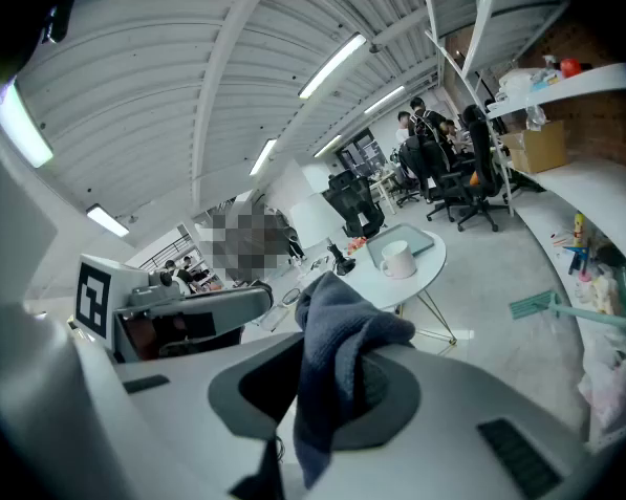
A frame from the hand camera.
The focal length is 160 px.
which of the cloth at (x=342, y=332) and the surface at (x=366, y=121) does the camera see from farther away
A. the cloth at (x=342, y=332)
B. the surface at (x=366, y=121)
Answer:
B. the surface at (x=366, y=121)
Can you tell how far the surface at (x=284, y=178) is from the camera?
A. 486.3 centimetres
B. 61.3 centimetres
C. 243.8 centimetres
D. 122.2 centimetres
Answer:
A. 486.3 centimetres
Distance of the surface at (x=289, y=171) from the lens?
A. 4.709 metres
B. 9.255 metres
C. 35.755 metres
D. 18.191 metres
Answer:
A. 4.709 metres
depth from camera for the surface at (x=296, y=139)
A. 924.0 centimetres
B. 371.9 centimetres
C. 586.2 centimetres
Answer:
B. 371.9 centimetres
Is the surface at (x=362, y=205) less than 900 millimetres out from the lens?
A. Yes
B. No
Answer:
B. No
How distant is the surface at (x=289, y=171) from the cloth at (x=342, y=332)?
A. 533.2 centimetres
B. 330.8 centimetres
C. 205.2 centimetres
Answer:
A. 533.2 centimetres
